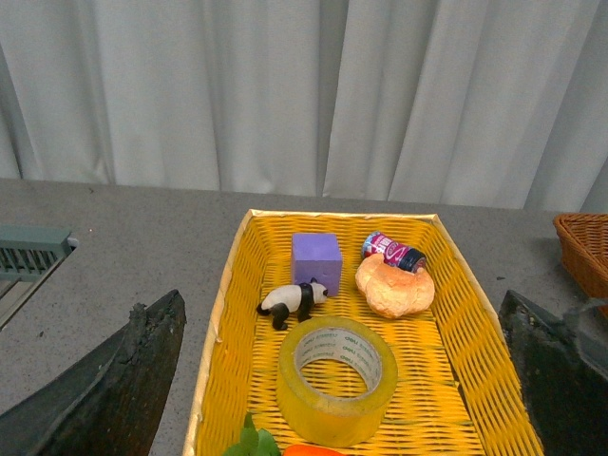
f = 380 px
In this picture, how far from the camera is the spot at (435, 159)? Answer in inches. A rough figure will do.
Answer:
27 inches
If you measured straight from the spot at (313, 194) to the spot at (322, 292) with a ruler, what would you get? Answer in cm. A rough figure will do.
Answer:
31 centimetres
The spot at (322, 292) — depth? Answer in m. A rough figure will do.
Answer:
0.45 metres
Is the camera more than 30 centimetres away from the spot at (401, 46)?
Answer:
Yes
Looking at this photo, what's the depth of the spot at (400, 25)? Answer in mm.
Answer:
567 millimetres
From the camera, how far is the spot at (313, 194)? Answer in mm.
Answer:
729 millimetres
